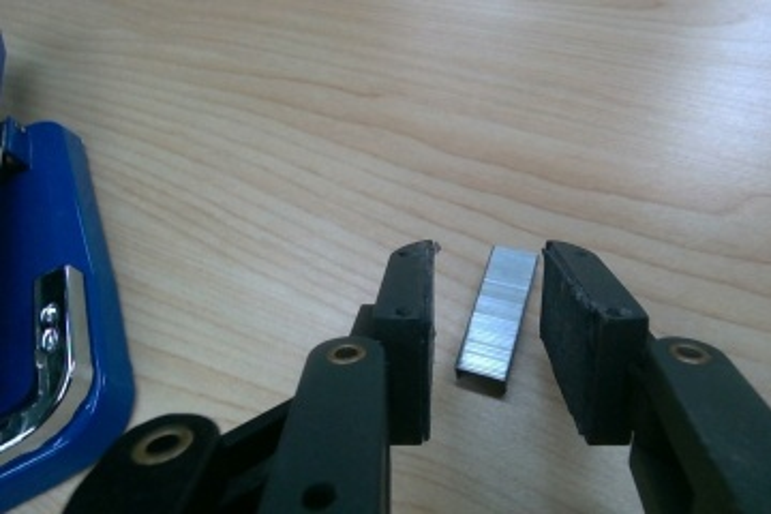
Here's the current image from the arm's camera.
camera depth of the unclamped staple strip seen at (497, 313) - 0.12 m
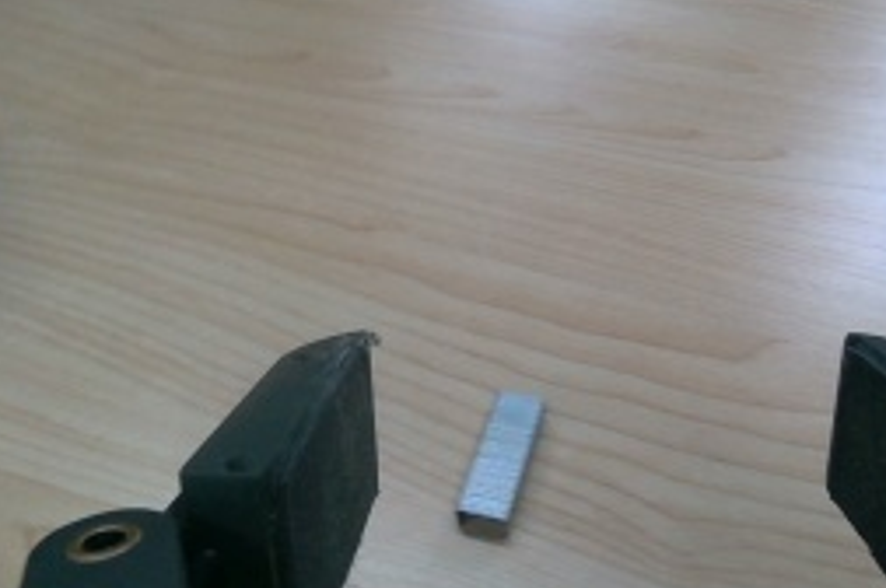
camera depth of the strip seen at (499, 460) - 0.18 m
